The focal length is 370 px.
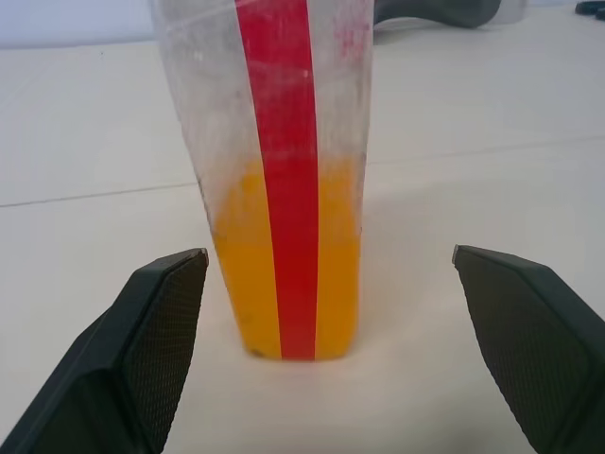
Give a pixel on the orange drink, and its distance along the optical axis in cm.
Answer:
(288, 284), 11.1 cm

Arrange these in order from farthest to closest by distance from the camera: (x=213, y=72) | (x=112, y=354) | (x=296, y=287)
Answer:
(x=296, y=287) > (x=213, y=72) > (x=112, y=354)

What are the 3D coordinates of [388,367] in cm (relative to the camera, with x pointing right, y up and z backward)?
(3.0, -4.7, -12.7)

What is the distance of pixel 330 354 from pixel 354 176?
0.07 m

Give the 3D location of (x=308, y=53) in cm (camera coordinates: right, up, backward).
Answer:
(0.2, 3.3, -7.0)

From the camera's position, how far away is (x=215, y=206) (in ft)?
0.33

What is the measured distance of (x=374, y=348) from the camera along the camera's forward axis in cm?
13.3

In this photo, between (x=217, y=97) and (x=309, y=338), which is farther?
(x=309, y=338)

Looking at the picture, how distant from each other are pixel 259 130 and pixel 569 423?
0.08 meters

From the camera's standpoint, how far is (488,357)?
0.08 metres

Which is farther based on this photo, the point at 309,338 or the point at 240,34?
the point at 309,338

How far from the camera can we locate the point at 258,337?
0.13 m

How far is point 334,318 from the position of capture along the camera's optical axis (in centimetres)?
12.1

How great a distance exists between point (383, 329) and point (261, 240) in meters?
0.06

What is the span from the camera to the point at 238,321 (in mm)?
127

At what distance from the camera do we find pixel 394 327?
0.453 feet

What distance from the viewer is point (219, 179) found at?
0.10m

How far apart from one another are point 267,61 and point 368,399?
0.339 ft
